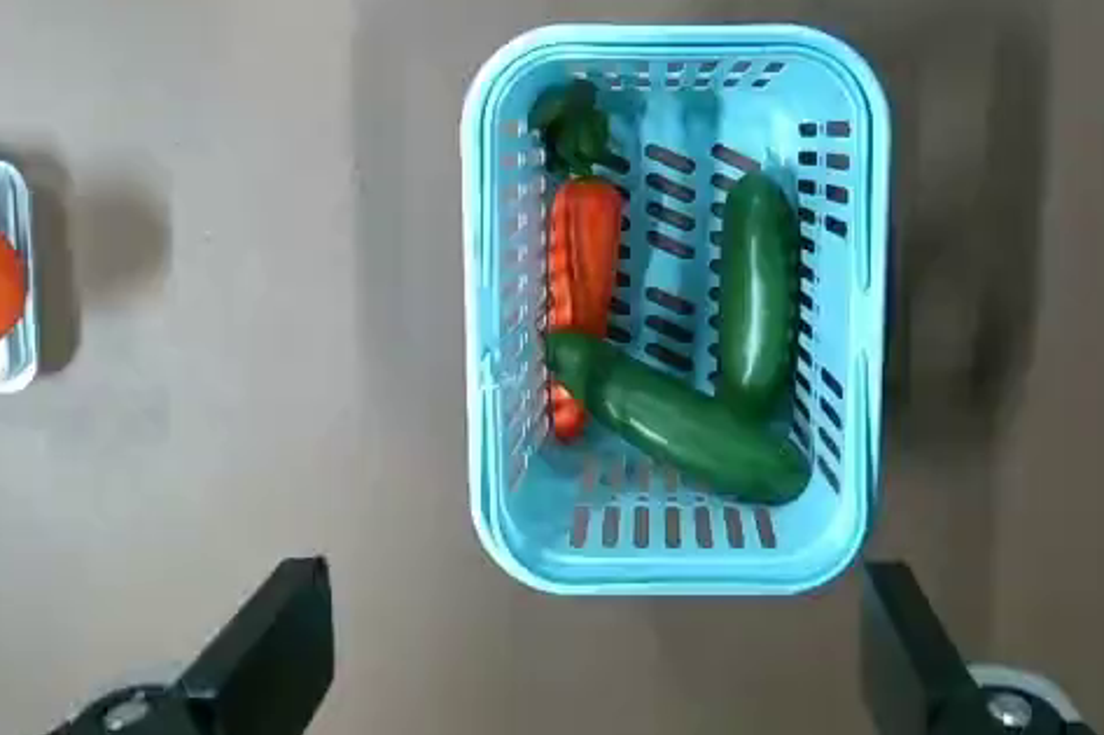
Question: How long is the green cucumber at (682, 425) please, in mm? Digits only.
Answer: 165

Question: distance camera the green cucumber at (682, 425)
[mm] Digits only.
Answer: 507

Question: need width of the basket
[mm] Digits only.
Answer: 198

